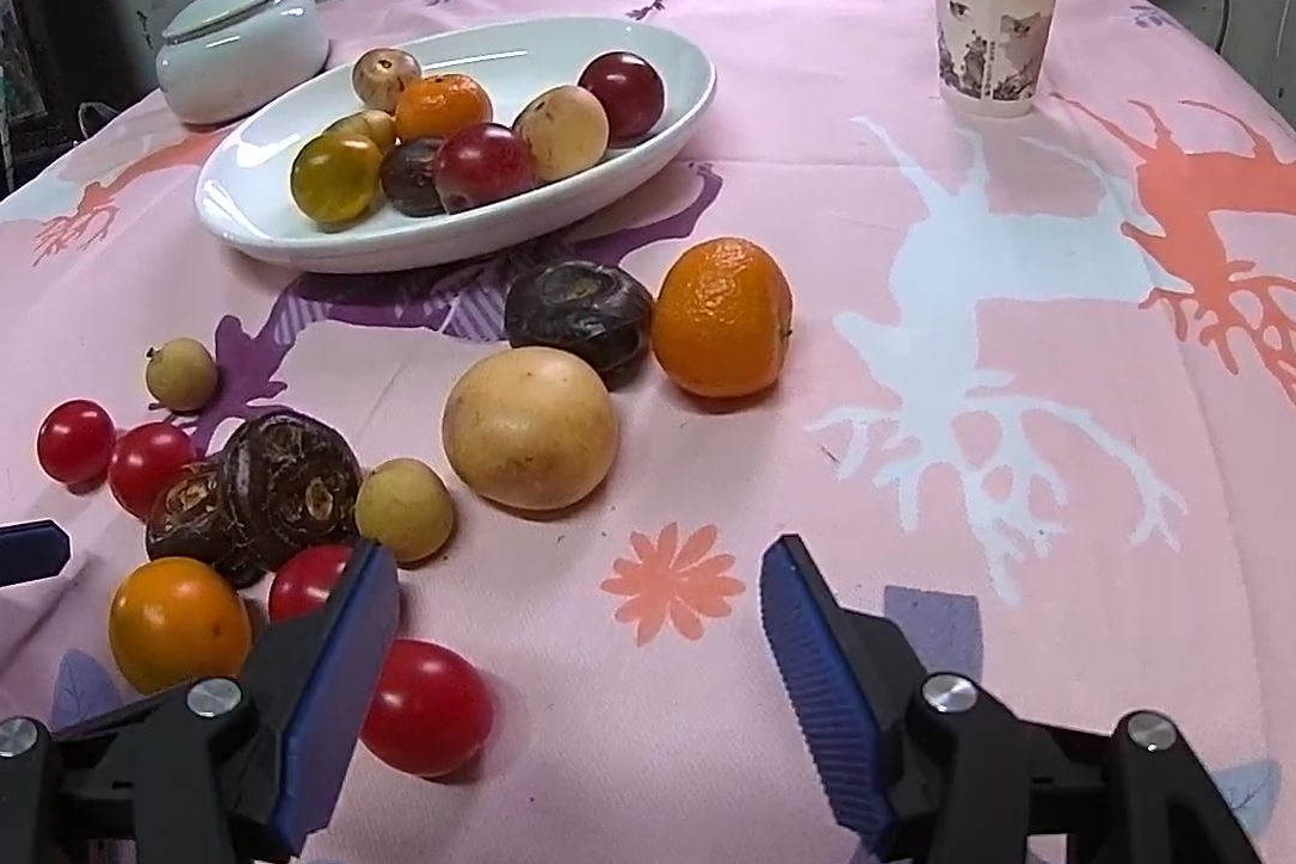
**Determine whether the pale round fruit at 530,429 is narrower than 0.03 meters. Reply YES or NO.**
NO

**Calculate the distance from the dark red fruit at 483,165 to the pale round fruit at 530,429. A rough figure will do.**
12 centimeters

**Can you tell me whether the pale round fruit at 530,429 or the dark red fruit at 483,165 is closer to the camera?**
the pale round fruit

